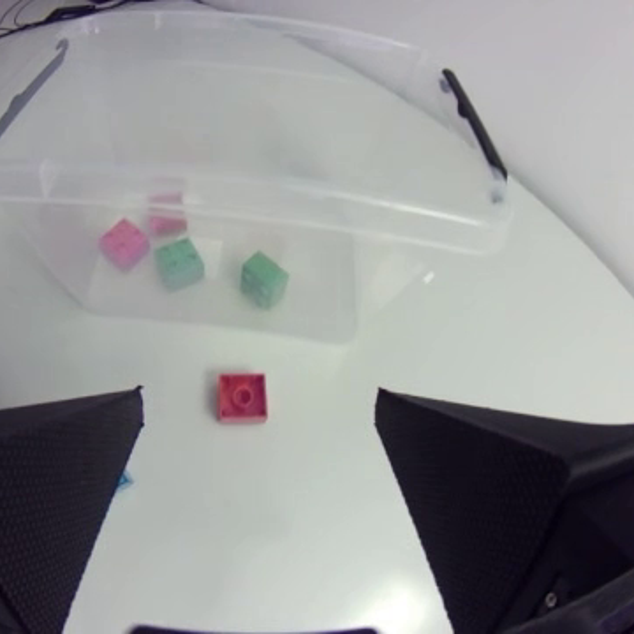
Do you think the small red brick at (240, 397) or the pink brick at (124, 245) is closer to the camera?
The pink brick.
the depth at the green brick at (265, 279)?
9.1 inches.
Tell me how wide the small red brick at (240, 397) is.
1.3 inches.
Range to the mint brick at (180, 265)?
9.0 inches.
Give me the direct distance from the green brick at (265, 279) to the small red brick at (240, 397).
3.5 inches.
